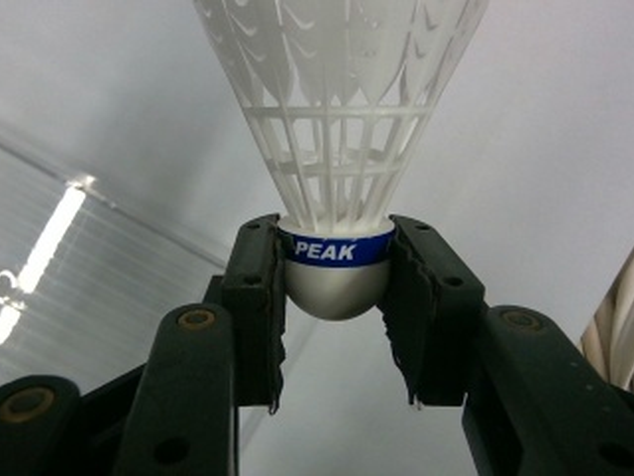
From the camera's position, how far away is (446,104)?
0.254 m

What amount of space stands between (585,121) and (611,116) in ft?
0.055

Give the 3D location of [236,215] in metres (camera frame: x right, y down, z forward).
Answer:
(-0.045, -0.013, 0.240)

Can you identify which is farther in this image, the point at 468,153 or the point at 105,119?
the point at 468,153

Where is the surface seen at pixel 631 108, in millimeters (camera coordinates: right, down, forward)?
(190, -79, 270)

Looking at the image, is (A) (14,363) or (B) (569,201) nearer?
(A) (14,363)

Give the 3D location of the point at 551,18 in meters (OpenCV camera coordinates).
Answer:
(0.138, -0.129, 0.260)

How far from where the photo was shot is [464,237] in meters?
0.261

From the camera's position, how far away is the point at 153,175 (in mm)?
232

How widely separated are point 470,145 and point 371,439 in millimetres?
185

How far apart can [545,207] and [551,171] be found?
2.2 cm

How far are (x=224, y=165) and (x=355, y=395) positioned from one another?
0.154m

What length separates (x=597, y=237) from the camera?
0.272 metres

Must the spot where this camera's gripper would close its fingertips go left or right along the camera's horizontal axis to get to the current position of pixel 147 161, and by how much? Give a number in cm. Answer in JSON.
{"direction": "left", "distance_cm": 9.6}

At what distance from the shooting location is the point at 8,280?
22.4 centimetres

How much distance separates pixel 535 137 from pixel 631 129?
0.061 meters

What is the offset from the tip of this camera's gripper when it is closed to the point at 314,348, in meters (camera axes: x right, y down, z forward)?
(-0.005, 0.057, 0.137)

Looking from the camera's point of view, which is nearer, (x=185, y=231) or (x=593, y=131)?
(x=185, y=231)

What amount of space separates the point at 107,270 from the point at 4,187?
70 mm

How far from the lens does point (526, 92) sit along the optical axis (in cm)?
26.1

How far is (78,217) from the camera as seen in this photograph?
0.227m

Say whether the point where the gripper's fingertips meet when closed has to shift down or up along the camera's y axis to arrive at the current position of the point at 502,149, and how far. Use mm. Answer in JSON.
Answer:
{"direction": "up", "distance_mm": 60}

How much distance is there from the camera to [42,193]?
0.223 metres

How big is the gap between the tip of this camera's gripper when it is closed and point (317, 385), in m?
0.160

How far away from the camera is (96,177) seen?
22.7 cm
